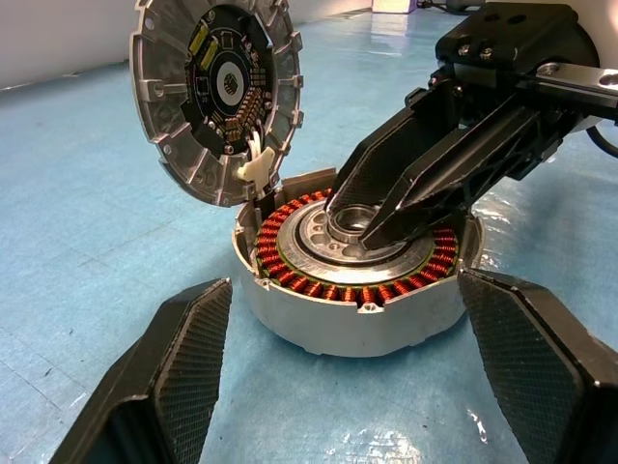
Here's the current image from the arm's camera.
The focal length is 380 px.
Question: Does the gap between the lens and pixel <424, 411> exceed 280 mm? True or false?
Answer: false

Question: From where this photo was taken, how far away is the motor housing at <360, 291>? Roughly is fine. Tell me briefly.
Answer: Close to 120 mm.

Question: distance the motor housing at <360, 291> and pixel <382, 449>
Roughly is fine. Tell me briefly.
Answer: approx 45 mm

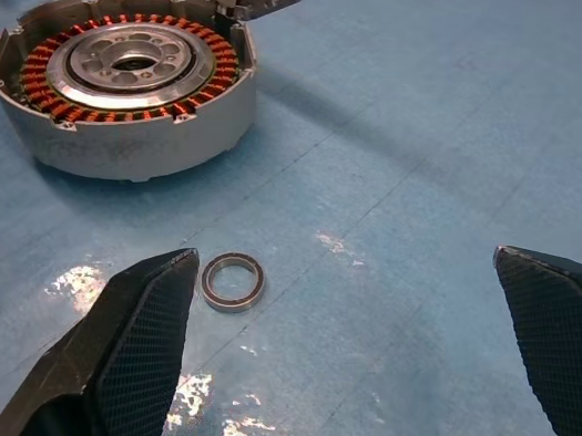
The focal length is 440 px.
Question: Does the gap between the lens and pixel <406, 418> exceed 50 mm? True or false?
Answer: true

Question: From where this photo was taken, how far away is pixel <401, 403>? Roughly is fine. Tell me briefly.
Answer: Close to 126 mm.

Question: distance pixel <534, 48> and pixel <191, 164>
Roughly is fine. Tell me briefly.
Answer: approx 219 mm

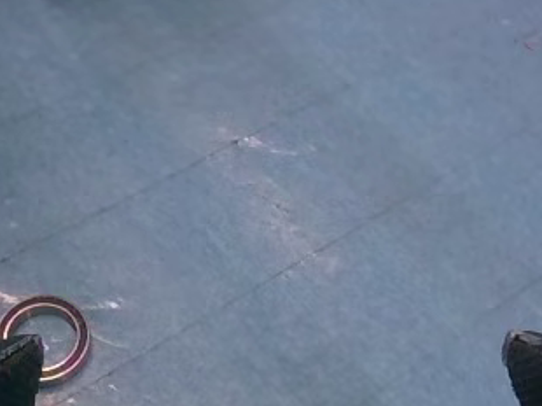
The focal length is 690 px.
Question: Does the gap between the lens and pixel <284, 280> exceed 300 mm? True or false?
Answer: false

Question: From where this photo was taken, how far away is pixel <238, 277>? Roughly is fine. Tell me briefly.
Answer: Close to 169 mm.

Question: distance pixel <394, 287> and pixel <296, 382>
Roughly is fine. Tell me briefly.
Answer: approx 37 mm

